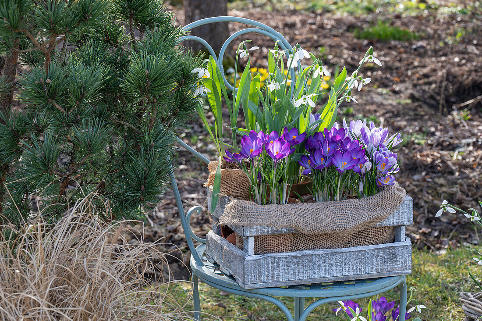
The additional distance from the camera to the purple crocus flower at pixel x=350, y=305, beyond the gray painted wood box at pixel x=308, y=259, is 0.27 metres.
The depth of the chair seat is 1.23 metres.
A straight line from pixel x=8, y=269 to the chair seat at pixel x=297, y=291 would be 0.51 metres long.
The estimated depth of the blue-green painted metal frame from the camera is 1.28 metres.
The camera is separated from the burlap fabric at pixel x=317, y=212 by 1.22 metres.
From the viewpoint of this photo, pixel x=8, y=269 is 1.15 metres away.
